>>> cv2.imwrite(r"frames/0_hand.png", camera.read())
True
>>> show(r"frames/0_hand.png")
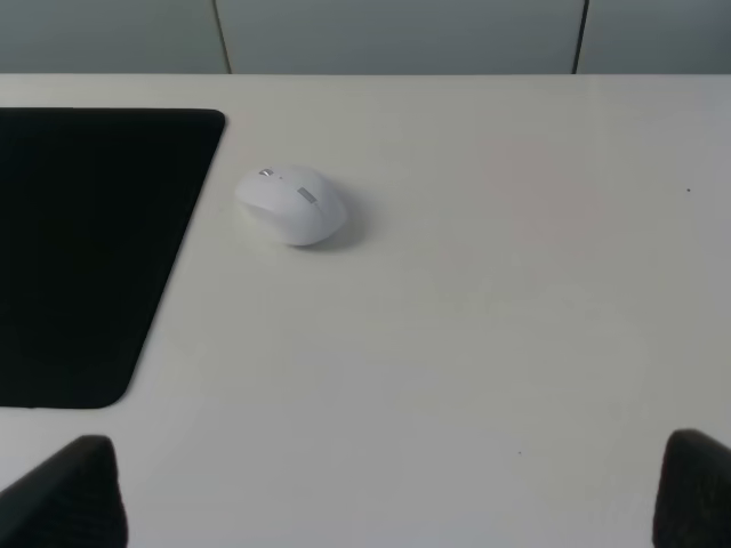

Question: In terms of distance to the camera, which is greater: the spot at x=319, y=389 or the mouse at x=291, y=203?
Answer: the mouse at x=291, y=203

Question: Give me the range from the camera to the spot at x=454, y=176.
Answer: about 55.7cm

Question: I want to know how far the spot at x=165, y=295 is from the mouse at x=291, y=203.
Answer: about 10.9cm

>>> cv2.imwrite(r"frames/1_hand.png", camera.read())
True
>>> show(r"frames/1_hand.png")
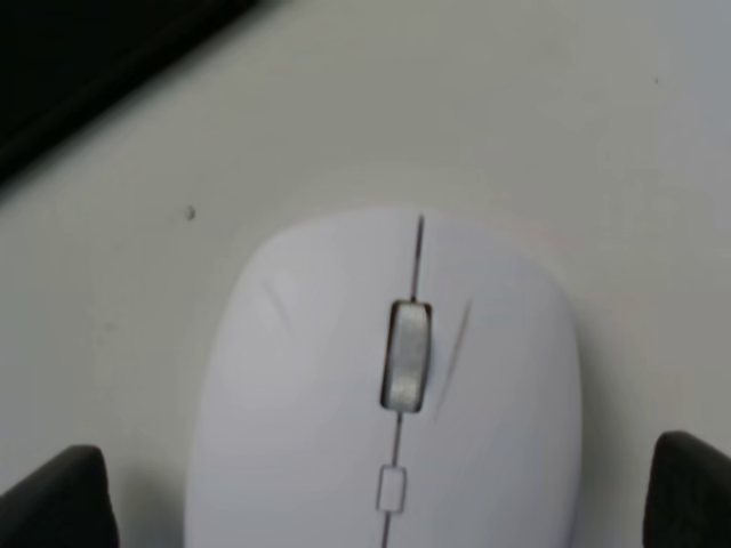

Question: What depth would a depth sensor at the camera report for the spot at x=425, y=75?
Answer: about 14.4cm

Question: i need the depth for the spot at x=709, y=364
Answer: about 15.6cm

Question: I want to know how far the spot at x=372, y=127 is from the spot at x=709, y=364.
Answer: about 9.1cm

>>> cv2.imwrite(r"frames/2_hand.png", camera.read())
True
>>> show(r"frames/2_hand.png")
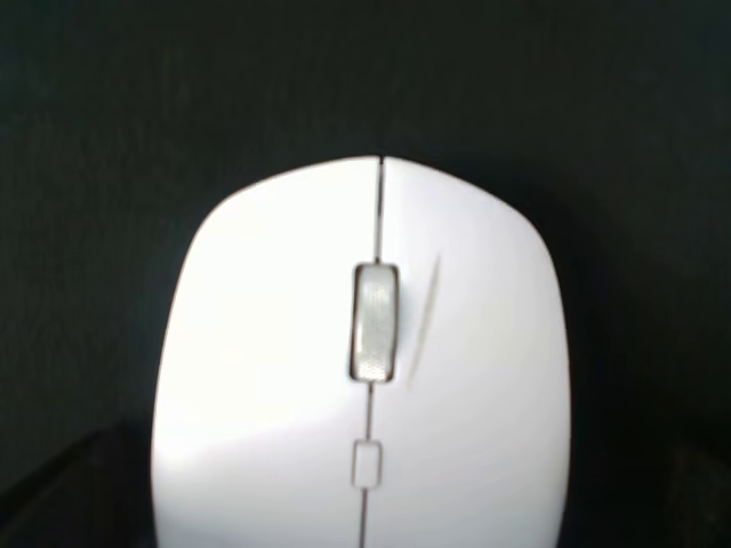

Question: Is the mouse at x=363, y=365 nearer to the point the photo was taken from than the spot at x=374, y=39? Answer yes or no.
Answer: yes

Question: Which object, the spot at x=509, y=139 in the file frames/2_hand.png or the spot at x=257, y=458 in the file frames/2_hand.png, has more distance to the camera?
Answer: the spot at x=509, y=139 in the file frames/2_hand.png

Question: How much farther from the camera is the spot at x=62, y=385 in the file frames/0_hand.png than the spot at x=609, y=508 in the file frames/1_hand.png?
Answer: 27.5cm

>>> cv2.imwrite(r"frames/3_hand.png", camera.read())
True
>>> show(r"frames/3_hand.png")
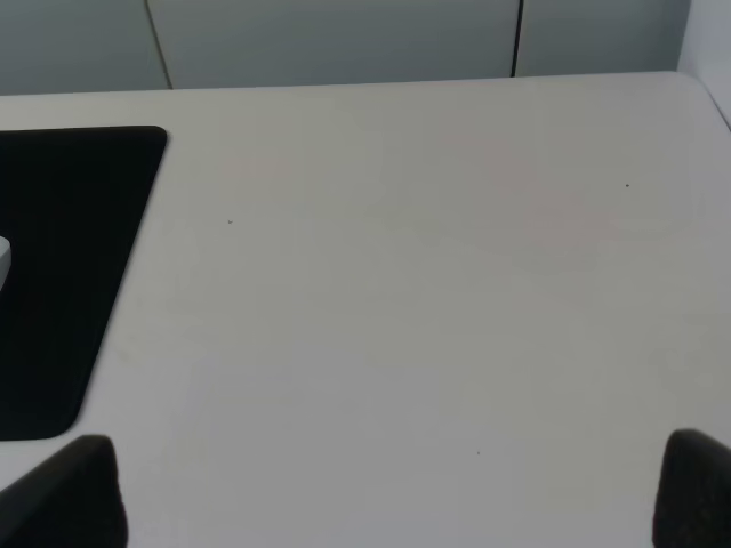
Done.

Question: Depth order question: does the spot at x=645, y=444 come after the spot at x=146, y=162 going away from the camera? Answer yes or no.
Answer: no

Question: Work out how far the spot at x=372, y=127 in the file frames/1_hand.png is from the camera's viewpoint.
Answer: about 14.4cm

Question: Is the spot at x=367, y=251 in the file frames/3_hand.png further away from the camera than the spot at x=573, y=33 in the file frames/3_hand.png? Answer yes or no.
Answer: no

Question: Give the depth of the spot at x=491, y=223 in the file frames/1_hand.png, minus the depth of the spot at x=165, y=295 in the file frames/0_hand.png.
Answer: -33.4cm

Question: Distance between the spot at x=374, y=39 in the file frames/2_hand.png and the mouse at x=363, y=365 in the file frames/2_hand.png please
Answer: about 6.1cm

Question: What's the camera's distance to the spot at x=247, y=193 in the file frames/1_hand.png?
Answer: about 14.5cm

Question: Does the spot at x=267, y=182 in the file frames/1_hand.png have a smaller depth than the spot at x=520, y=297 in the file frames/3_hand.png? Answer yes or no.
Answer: yes

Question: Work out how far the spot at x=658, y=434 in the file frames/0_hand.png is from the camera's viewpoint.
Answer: about 41.0cm

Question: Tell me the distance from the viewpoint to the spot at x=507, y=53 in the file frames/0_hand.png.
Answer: about 72.3cm

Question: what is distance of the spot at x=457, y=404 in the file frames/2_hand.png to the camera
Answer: about 9.2cm

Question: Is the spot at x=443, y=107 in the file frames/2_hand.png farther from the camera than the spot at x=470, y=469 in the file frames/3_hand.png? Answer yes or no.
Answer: no

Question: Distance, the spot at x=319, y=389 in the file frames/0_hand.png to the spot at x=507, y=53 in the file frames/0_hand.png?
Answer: about 45.3cm

